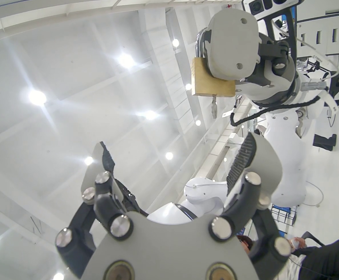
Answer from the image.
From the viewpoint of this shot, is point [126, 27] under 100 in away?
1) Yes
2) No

2

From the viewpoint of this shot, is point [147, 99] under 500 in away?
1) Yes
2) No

1

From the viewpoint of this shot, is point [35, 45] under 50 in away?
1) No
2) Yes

1

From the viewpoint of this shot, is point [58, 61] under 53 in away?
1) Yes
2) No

2

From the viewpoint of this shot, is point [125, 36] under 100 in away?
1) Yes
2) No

2

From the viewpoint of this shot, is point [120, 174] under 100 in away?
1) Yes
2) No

2

